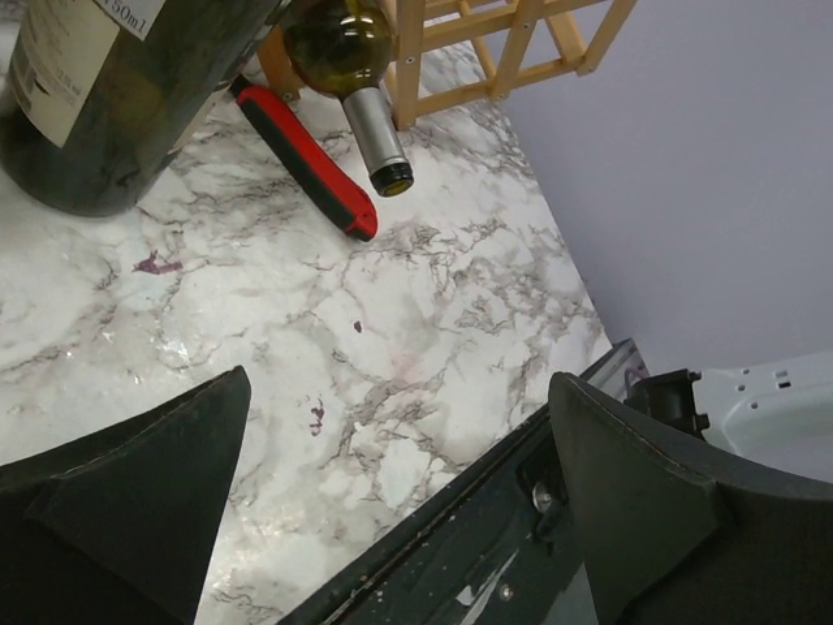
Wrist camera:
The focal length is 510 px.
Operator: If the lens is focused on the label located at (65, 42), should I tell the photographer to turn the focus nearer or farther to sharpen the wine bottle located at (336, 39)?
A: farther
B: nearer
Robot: A
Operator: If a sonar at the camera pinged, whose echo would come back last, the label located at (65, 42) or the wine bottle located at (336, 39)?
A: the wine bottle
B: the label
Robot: A
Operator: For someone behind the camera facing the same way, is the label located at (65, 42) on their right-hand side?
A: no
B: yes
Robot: A
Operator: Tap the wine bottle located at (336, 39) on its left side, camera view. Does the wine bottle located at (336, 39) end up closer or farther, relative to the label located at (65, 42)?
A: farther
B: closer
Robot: A
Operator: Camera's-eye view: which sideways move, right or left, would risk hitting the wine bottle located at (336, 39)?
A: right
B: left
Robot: B
